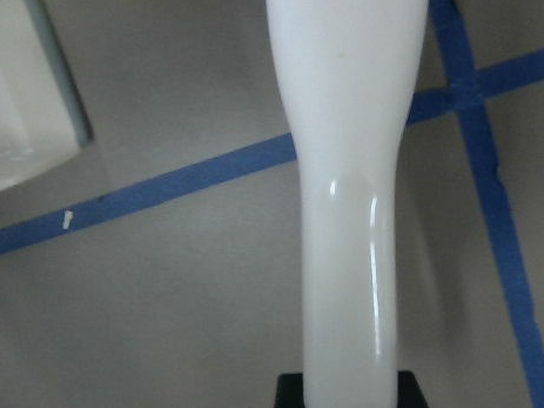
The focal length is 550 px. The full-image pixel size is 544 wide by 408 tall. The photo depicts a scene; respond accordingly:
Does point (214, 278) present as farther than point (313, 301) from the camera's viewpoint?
Yes

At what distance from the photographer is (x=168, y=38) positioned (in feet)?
0.621

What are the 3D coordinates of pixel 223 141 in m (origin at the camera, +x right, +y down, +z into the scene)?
(-0.017, -0.022, 0.198)

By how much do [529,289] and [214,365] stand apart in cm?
12.8

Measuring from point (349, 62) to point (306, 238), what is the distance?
1.74 inches

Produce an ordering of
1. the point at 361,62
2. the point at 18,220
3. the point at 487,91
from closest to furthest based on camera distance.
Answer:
the point at 361,62
the point at 487,91
the point at 18,220

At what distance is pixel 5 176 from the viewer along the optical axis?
21.2 cm

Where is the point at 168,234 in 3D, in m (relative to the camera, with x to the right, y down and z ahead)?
(-0.040, 0.012, 0.212)

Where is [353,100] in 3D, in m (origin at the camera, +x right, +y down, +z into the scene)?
(0.019, -0.025, 0.129)

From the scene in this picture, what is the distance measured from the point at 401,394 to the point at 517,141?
0.097 m

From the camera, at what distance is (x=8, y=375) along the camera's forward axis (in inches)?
9.63

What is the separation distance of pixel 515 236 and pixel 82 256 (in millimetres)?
165

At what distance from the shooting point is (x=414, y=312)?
0.207 meters

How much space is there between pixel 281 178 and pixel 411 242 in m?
0.054

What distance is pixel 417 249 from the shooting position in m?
0.199

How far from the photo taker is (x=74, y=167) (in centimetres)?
21.0

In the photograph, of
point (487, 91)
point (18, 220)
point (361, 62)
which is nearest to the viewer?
point (361, 62)

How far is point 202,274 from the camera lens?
0.215 meters

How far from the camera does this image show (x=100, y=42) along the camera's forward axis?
194 mm

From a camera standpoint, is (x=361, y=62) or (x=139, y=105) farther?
(x=139, y=105)

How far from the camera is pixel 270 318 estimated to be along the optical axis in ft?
0.711

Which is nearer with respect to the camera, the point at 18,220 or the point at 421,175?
the point at 421,175

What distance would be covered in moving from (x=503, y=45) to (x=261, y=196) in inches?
3.83
